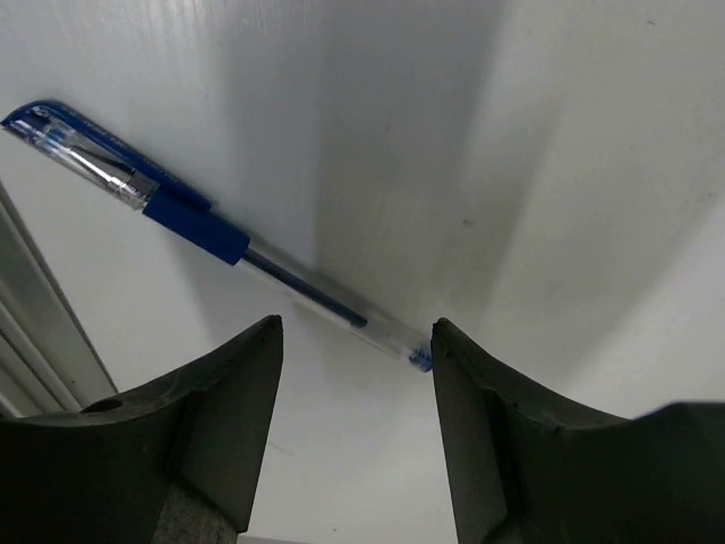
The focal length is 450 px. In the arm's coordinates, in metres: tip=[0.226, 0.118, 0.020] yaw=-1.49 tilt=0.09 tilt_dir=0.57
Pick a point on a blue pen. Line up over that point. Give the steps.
Blue pen: at (43, 124)
Going straight down, the gripper lands at: (356, 313)
Error right in the image ≈ -0.074 m
Error up in the image ≈ 0.068 m
Image right, in the arm's axes = (cos(yaw), sin(yaw)) = (cos(-1.49), sin(-1.49)) = (0.081, -0.997)
Image up, in the arm's axes = (-sin(yaw), cos(yaw)) = (0.997, 0.081)
Move = error right × image right + error up × image up = -0.074 × (0.081, -0.997) + 0.068 × (0.997, 0.081) = (0.062, 0.079) m
Goal = tip + move = (0.226, 0.118) + (0.062, 0.079) = (0.288, 0.197) m
Length of the move = √(0.062² + 0.079²) = 0.100 m
Lined up to begin with (within 0.02 m)? 0.100 ≥ 0.02, so no
